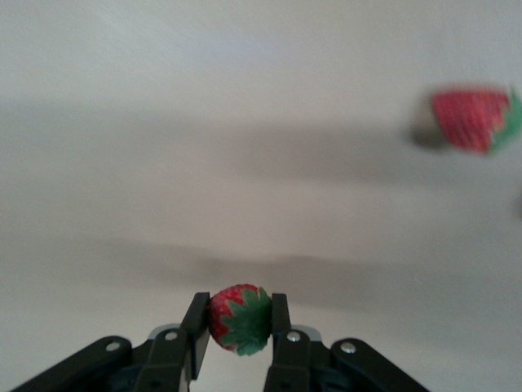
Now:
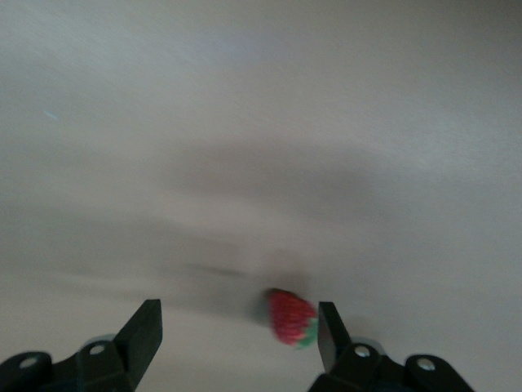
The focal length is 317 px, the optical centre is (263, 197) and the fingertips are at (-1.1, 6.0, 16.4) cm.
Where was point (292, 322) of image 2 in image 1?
[477, 116]
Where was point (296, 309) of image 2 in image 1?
[478, 101]
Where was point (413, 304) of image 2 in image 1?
out of view
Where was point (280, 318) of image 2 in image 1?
[455, 121]
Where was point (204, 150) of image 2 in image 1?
out of view
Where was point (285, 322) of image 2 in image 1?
[464, 122]
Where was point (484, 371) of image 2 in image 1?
out of view
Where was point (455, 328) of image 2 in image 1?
out of view
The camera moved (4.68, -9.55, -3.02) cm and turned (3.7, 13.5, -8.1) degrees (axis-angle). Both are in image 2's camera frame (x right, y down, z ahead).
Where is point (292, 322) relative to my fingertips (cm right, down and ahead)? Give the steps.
In image 1: (477, 116)
Lens distortion: small
Corrected for the turn = (477, 116) rotated by (-3.7, -13.5, 8.1) degrees = (387, 168)
Disparity in y = 168 - 322 = -154 px
Pixels from centre = 168 - 197 = -29 px
Depth = (focal length * move down - pixels from centre * move ahead) / disparity = (317 * (-9.55) - (-29) * (-3.02)) / (-154) = (-3027.35 - 87.58) / (-154) = -3114.93 / (-154) = 20.2 cm
Right of the camera = (x - centre x) * depth / focal length = (292 - 263) * 20.2 / 317 = 1.8 cm
Down from the camera = (y - centre y) * depth / focal length = (322 - 197) * 20.2 / 317 = 8.0 cm
From the fingertips = (right, down, depth) - fingertips = (1.8, 8.0, 20.2) - (-1.1, 6.0, 16.4) = (2.9, 2.0, 3.8) cm
Between the fingers? no
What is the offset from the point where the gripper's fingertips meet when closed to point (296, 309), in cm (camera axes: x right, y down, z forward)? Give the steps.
In image 1: (478, 101)
Lens distortion: small
Corrected for the turn = (478, 101) rotated by (-3.7, -13.5, 8.1) degrees = (389, 155)
Disparity in y = 155 - 309 = -154 px
Pixels from centre = 155 - 197 = -42 px
Depth = (focal length * move down - pixels from centre * move ahead) / disparity = (317 * (-9.55) - (-42) * (-3.02)) / (-154) = (-3027.35 - 126.84) / (-154) = -3154.19 / (-154) = 20.5 cm
Right of the camera = (x - centre x) * depth / focal length = (296 - 263) * 20.5 / 317 = 2.1 cm
Down from the camera = (y - centre y) * depth / focal length = (309 - 197) * 20.5 / 317 = 7.2 cm
From the fingertips = (right, down, depth) - fingertips = (2.1, 7.2, 20.5) - (-1.1, 6.0, 16.4) = (3.2, 1.2, 4.1) cm
Between the fingers? no
